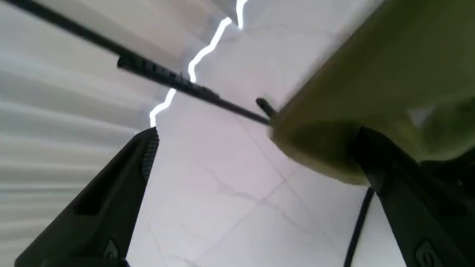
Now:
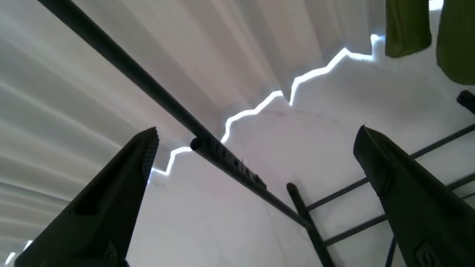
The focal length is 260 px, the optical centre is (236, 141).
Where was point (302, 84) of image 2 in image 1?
[247, 3]
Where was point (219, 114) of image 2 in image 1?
[179, 62]
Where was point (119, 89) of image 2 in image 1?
[71, 65]
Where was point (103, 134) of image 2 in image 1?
[76, 114]
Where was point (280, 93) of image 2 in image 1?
[229, 20]
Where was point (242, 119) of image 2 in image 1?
[202, 59]
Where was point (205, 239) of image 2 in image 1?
[204, 176]
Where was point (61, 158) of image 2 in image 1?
[50, 149]
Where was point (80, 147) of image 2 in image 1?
[62, 134]
